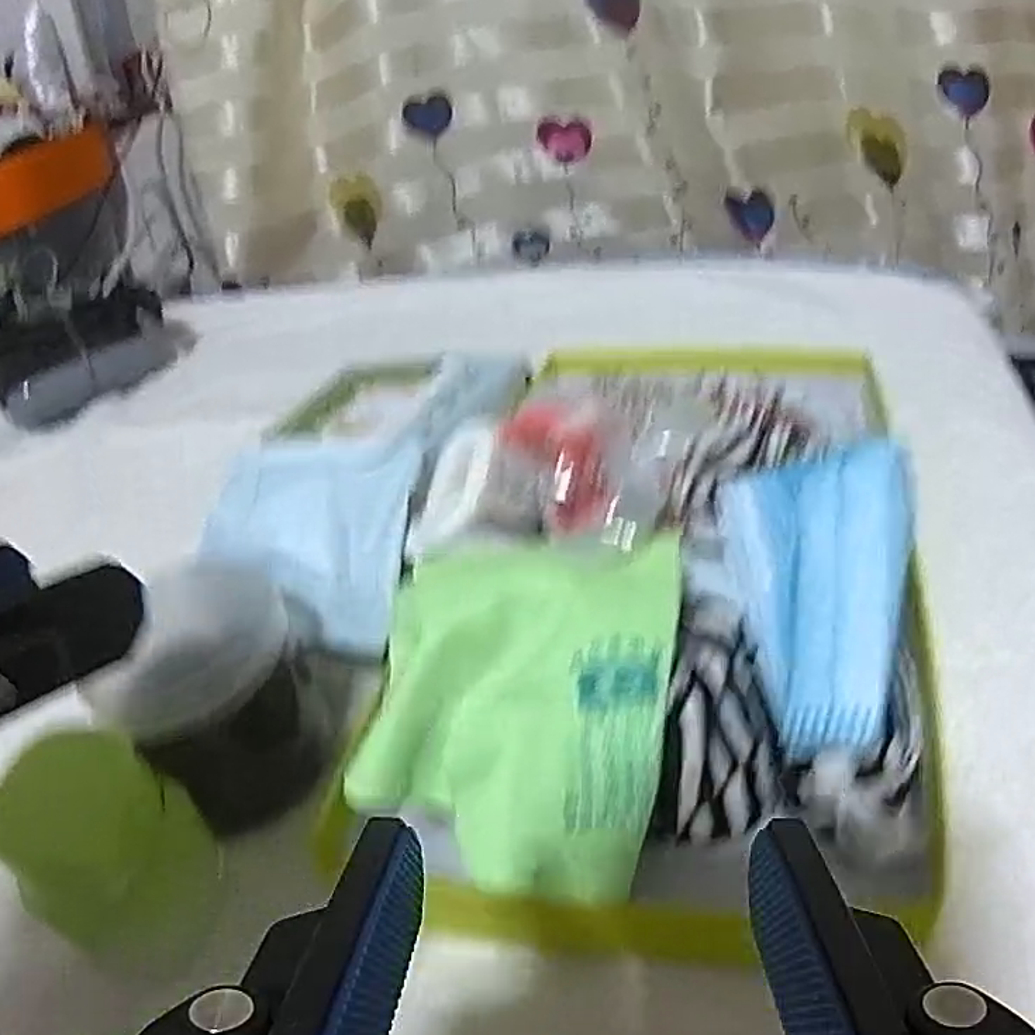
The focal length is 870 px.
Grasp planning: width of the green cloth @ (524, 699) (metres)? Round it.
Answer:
0.07 m
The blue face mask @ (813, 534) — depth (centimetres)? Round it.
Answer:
21 cm
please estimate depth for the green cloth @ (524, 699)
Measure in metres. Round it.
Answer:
0.20 m
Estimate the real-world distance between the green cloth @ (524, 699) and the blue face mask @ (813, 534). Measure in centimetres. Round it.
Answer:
8 cm
